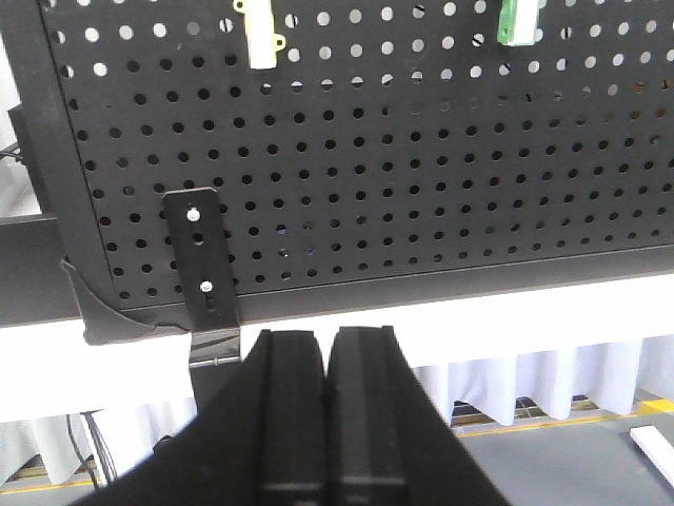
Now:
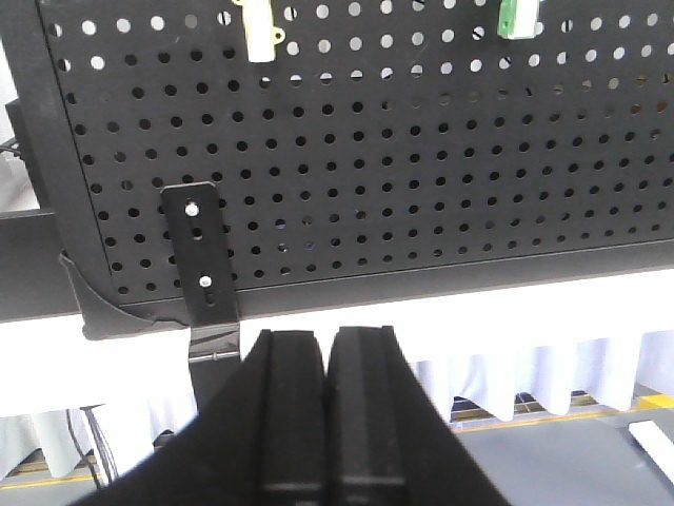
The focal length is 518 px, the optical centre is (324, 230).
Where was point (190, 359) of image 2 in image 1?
[190, 365]
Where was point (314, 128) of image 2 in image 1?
[315, 133]
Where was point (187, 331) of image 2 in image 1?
[188, 336]
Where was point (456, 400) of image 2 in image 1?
[457, 404]
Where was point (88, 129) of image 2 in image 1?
[91, 135]
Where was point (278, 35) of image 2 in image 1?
[279, 42]
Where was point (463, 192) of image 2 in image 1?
[463, 197]
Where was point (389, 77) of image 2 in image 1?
[389, 83]
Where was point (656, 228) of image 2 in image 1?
[656, 233]
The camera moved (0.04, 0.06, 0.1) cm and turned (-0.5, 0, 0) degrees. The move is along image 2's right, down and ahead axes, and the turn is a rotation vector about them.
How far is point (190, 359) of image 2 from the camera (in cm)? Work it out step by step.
Match in image 1: (190, 365)
Lens distortion: small
Without the rotation = (190, 365) rotated by (0.5, 0, 0) degrees = (190, 360)
Shift in y = 360 - 359 = 1 px, too small to triangulate
Estimated depth ~ 29.9 cm
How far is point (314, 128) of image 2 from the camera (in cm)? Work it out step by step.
Match in image 1: (315, 133)
Lens distortion: small
Without the rotation = (315, 133) rotated by (0.5, 0, 0) degrees = (315, 128)
Shift in x = 315 - 314 = 1 px, too small to triangulate
Estimated depth ~ 28.2 cm
